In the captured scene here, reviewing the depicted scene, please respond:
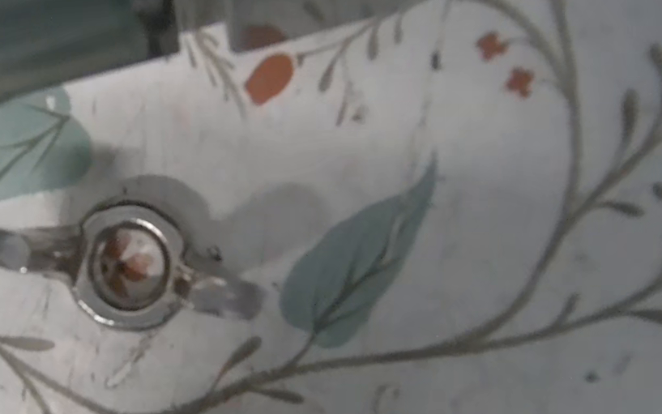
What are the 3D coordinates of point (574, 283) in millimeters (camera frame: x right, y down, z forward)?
(35, 12, 100)

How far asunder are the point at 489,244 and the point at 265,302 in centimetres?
3.6

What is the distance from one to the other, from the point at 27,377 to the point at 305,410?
4.9 cm

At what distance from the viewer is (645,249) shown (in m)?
0.10

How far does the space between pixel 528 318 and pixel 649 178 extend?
0.03m

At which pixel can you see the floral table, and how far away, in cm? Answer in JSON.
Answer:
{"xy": [589, 296], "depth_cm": 10.0}

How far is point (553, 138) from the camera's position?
9.9 centimetres

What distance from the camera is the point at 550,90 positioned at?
9.8cm

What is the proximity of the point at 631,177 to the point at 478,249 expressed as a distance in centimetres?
2.4

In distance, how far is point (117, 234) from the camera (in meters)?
0.08

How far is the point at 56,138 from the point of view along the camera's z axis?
84mm

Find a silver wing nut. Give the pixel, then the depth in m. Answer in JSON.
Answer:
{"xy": [123, 268], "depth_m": 0.082}

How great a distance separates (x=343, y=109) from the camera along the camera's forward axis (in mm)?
93

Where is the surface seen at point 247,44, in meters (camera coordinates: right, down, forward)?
(-0.014, -0.023, 0.088)

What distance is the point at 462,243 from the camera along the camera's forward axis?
0.10 m

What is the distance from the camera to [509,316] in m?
0.10
